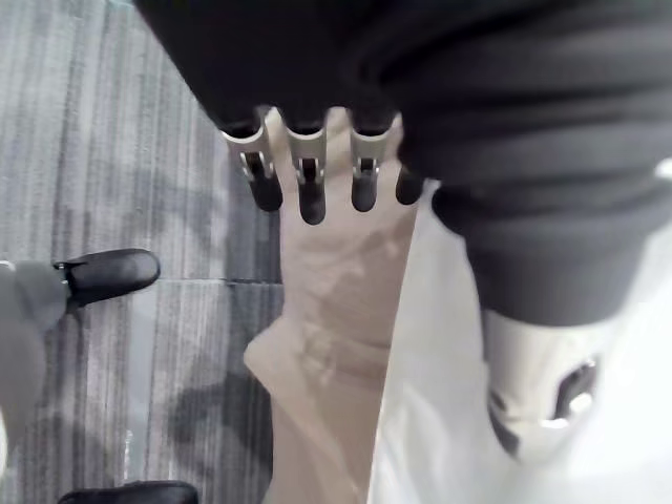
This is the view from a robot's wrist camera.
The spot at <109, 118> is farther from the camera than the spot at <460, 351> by 39.4 cm.
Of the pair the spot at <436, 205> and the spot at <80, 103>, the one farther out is the spot at <80, 103>.
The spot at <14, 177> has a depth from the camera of 47.7 cm.
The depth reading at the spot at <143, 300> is 54.8 cm.
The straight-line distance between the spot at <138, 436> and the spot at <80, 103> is 55.7 cm.
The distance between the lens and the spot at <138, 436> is 53.8 cm.
